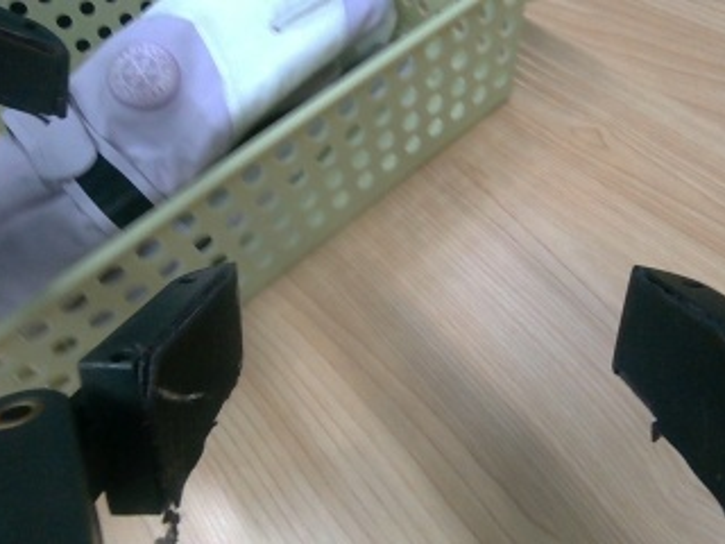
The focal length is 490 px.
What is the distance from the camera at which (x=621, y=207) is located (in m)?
0.226

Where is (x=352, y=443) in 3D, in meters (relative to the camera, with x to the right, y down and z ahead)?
(-0.004, 0.069, 0.199)

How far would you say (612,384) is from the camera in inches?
7.51

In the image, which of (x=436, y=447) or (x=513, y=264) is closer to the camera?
(x=436, y=447)

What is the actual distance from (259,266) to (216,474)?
0.089 m

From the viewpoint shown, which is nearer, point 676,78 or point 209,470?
point 209,470

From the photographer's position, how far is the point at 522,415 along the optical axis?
19.1 centimetres

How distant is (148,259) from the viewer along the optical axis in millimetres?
172

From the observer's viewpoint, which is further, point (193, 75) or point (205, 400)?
point (193, 75)

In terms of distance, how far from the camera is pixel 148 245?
17.1 cm

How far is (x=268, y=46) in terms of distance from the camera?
8.51 inches

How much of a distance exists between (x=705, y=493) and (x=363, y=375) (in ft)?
0.433

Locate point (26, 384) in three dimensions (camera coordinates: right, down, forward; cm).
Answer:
(-11.8, 4.0, 17.7)

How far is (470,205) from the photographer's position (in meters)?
0.241

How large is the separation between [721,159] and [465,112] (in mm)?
125

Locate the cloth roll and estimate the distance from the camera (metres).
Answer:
[195,78], 0.216 metres

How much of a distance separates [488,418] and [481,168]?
0.411 feet

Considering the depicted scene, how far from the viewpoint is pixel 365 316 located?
224 mm
